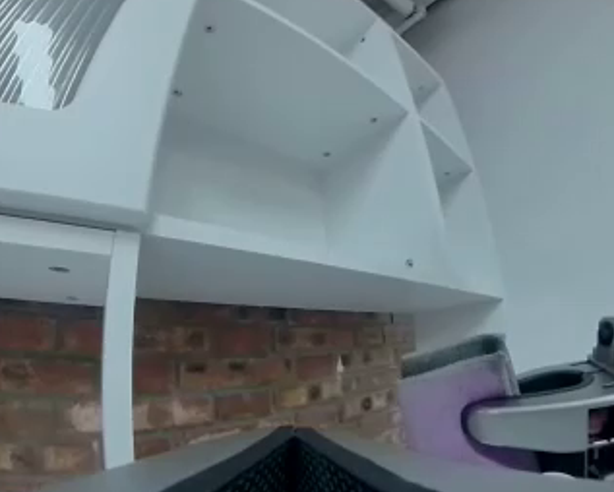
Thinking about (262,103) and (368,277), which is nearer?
(368,277)

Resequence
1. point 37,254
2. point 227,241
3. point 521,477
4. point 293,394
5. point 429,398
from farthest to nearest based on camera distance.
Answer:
point 293,394 > point 227,241 > point 429,398 > point 37,254 > point 521,477

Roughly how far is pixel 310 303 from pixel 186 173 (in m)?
0.301

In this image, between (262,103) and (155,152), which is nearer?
(155,152)

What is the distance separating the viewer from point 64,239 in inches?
5.35

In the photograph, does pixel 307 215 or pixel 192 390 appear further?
pixel 307 215

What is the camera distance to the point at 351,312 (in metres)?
0.733

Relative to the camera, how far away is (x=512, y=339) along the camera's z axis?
56.1 cm

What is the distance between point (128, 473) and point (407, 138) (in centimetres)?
57.4

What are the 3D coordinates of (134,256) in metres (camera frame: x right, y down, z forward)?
(-0.102, 0.005, 0.158)

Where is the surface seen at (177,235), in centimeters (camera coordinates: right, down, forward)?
(-8.4, -0.8, 18.1)

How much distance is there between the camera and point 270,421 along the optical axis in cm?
50.1

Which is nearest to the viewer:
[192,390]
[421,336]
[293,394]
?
[192,390]

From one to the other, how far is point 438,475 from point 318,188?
0.621 meters

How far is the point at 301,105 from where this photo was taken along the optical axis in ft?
1.598

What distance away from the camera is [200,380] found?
1.458 ft

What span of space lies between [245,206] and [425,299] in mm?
368

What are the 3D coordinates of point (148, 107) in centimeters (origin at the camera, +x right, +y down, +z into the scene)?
(-10.4, -9.5, 17.5)

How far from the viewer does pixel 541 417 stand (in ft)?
0.408

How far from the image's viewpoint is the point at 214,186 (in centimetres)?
48.9

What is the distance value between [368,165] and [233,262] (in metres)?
0.421

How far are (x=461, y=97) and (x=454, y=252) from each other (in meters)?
0.748

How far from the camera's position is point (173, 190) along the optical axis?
44.2 cm
